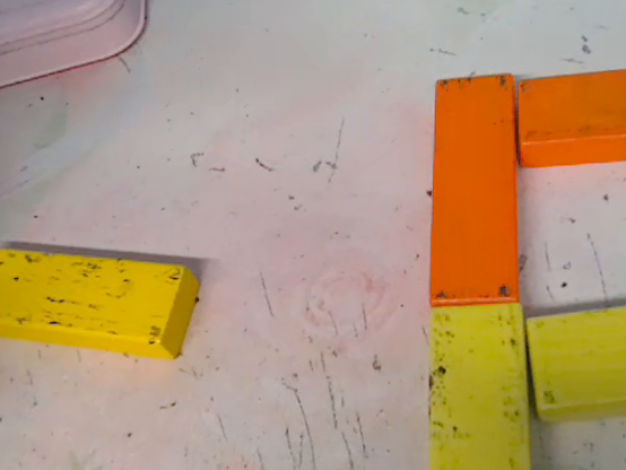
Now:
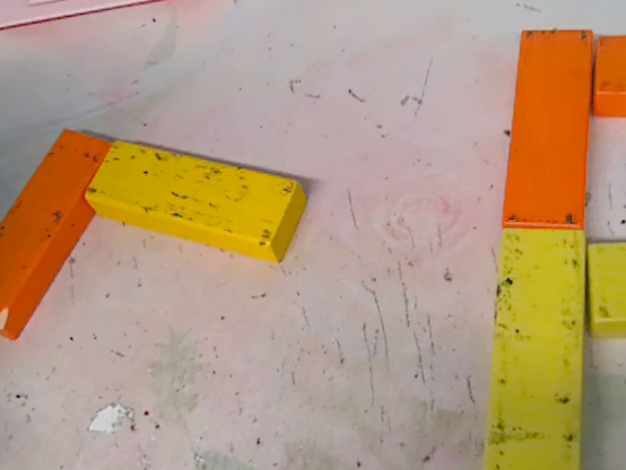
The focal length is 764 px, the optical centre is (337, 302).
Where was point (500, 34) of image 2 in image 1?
[414, 85]
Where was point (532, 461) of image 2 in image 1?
out of view
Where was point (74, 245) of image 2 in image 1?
out of view
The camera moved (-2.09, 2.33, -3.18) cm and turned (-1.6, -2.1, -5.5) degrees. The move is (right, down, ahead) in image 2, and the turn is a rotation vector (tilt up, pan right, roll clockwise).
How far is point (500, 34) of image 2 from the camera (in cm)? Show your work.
Same point in image 1: (414, 85)
Lens distortion: small, but non-square pixels can throw off triangulation
Depth by eye ≈ 33.7 cm
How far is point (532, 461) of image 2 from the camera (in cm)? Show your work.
Same point in image 1: out of view, so can't triangulate
Depth by eye ≈ 23.8 cm
